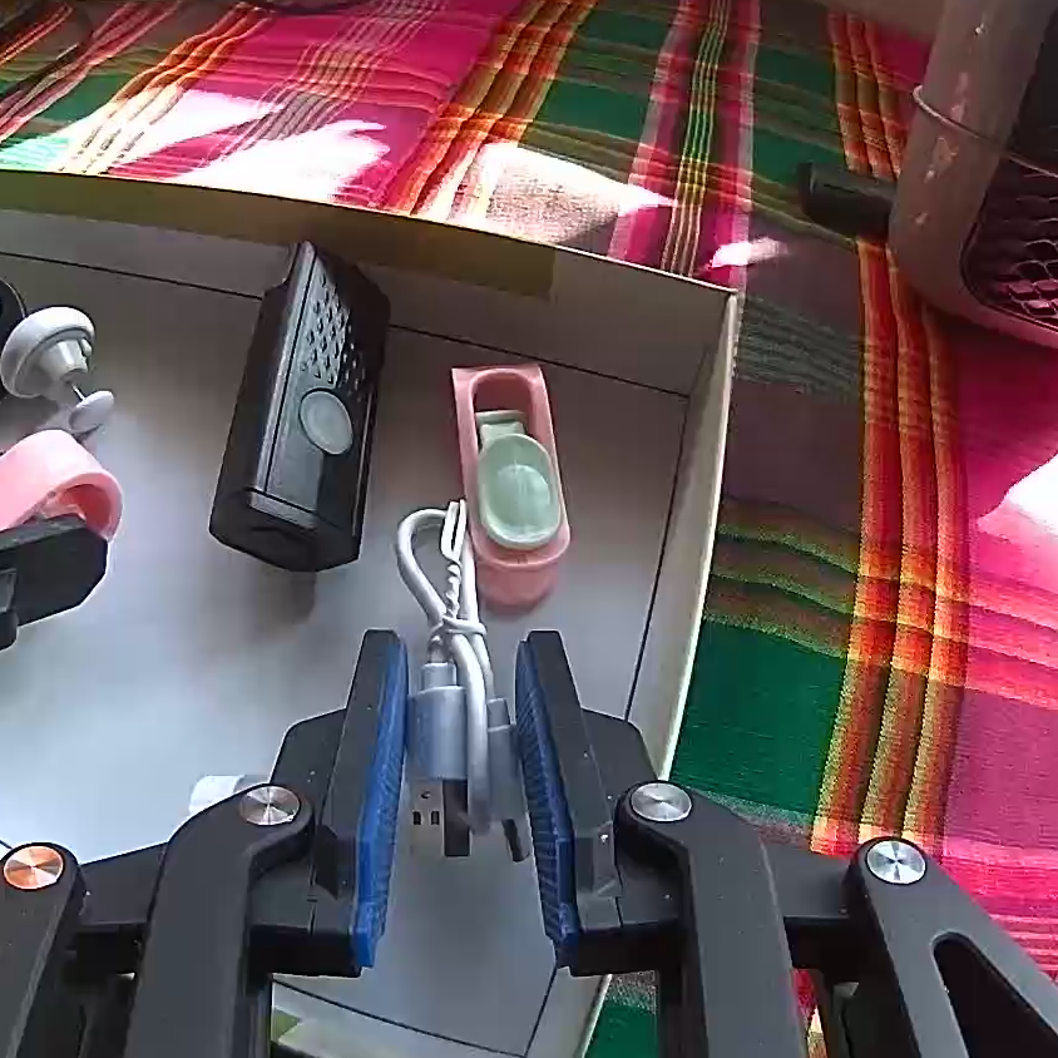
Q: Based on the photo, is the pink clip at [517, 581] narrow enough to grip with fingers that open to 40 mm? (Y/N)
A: Y.
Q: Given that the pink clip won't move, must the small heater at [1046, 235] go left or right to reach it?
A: Left.
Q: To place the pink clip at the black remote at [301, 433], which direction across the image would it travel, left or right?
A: Left.
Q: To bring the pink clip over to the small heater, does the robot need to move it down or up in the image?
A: Up.
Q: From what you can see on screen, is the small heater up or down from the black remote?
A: Up.
